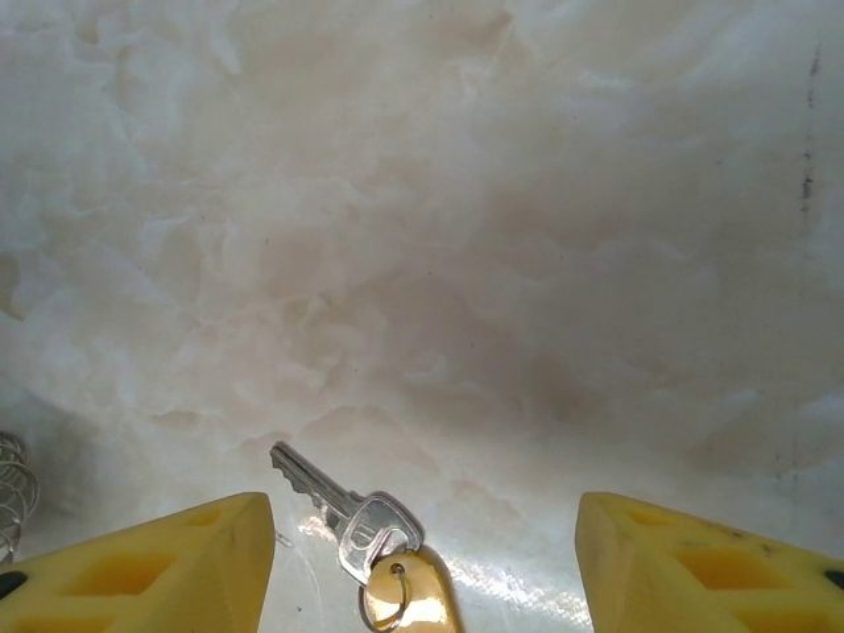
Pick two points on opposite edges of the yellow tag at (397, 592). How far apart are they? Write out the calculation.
True size ≈ 2.3 cm
Edge pixels: (365, 592), (450, 592)
Apparent size = 450 − 365 = 85 px
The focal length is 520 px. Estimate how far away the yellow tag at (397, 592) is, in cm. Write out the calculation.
Depth = focal length × true size ÷ apparent size = 520 × 2.3 ÷ 85 = 14.1 cm
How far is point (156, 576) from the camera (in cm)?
6.9
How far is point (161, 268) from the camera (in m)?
0.175
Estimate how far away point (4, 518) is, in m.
0.193
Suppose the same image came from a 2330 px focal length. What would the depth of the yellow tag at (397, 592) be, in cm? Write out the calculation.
Depth = focal length × true size ÷ apparent size = 2330 × 2.3 ÷ 85 = 63.0 cm
